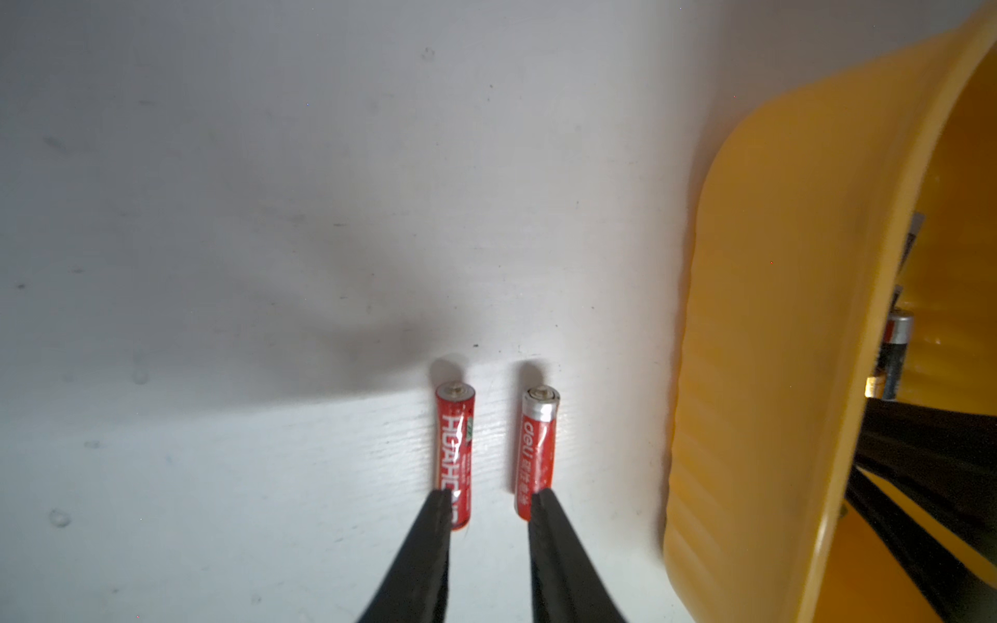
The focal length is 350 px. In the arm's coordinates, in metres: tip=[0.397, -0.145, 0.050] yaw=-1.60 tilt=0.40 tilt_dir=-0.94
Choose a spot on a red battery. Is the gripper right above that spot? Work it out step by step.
Red battery: at (455, 394)
Going straight down, the gripper lands at: (472, 452)
Offset right in the image ~ -0.005 m
Offset up in the image ~ 0.019 m
Image right, in the arm's axes = (cos(yaw), sin(yaw)) = (cos(-1.60), sin(-1.60)) = (-0.029, -1.000)
Image up, in the arm's axes = (-sin(yaw), cos(yaw)) = (1.000, -0.029)
Move = offset right * image right + offset up * image up = -0.005 * (-0.029, -1.000) + 0.019 * (1.000, -0.029) = (0.019, 0.004) m
Target = tip + move = (0.397, -0.145) + (0.019, 0.004) = (0.416, -0.141) m
Length of the move = sqrt(0.019**2 + 0.004**2) = 0.019 m
Lined up (within 0.02 m)? 0.019 < 0.02, so yes
